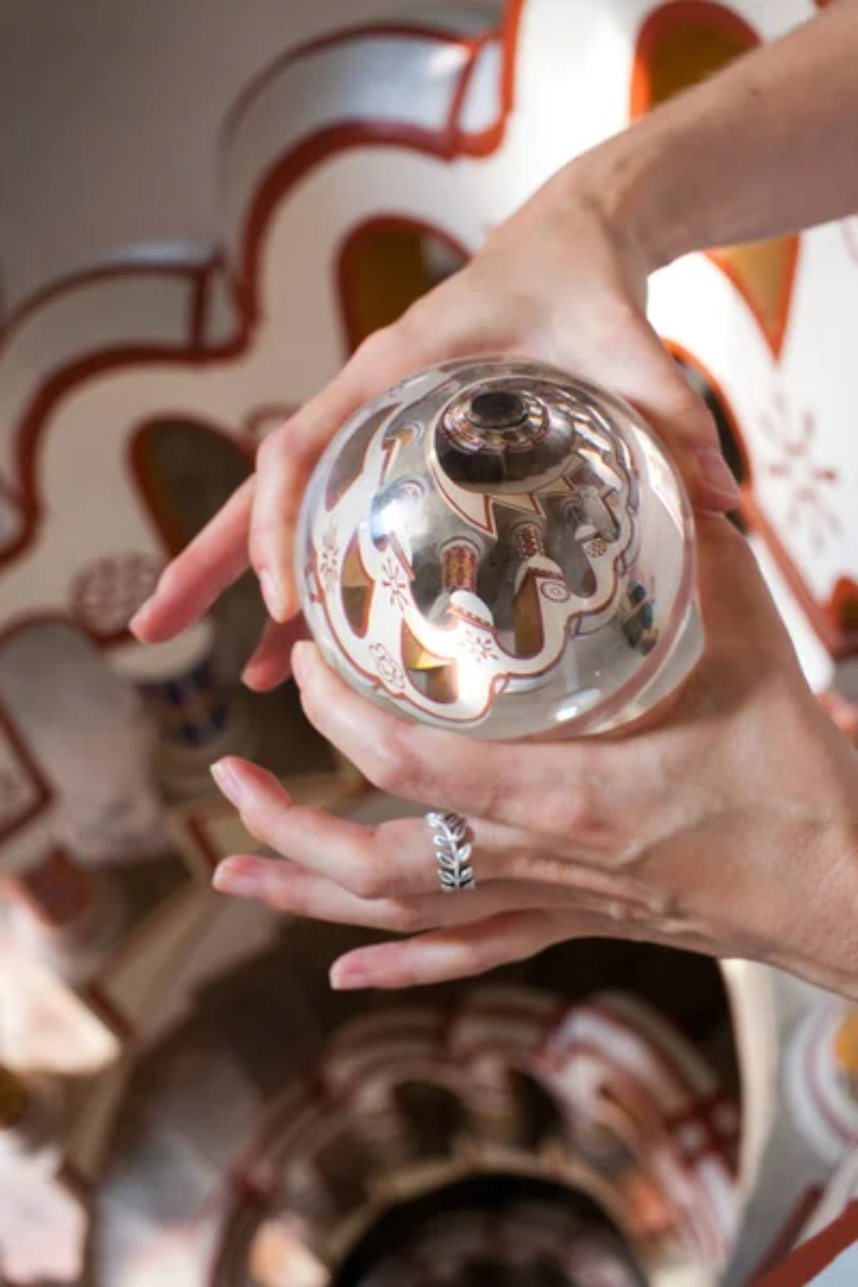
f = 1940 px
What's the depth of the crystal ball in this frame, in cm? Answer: 45.4
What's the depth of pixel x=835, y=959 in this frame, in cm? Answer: 51.9
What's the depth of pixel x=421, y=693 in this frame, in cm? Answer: 47.0
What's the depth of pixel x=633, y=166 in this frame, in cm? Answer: 56.4
